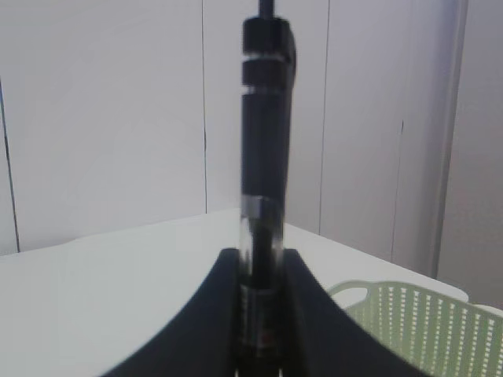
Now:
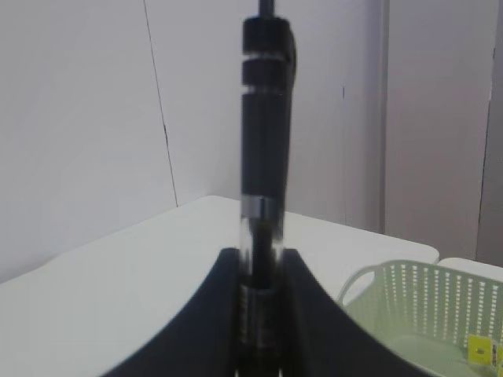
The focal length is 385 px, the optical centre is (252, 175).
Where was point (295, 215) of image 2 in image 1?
[322, 238]
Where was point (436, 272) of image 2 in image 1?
[440, 301]
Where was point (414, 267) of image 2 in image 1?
[416, 293]
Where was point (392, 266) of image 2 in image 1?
[391, 288]
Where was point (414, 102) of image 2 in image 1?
[483, 148]
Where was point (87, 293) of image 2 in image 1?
[92, 273]
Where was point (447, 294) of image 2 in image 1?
[450, 330]
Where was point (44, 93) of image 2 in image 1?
[94, 83]
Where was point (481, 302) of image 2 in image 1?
[488, 344]
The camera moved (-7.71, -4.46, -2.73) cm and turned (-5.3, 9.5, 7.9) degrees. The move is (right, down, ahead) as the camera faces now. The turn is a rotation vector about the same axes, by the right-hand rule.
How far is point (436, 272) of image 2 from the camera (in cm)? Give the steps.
In image 1: (440, 301)
Lens distortion: small
With the camera's turn undone = (440, 301) rotated by (5.3, -9.5, -7.9) degrees = (375, 236)
Shift in x = 375 - 436 = -61 px
Pixels from centre = 375 - 252 = 123 px
Depth = (focal length × move right - pixels from centre × move ahead) / shift = (385 × (-7.71) - 123 × (-2.73)) / (-61) = (-2968.35 - (-335.79)) / (-61) = -2632.56 / (-61) = 43.2 cm
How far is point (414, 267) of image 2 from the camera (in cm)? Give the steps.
In image 1: (416, 293)
Lens distortion: small
With the camera's turn undone = (416, 293) rotated by (5.3, -9.5, -7.9) degrees = (354, 232)
Shift in x = 354 - 414 = -60 px
Pixels from centre = 354 - 252 = 102 px
Depth = (focal length × move right - pixels from centre × move ahead) / shift = (385 × (-7.71) - 102 × (-2.73)) / (-60) = (-2968.35 - (-278.46)) / (-60) = -2689.89 / (-60) = 44.8 cm
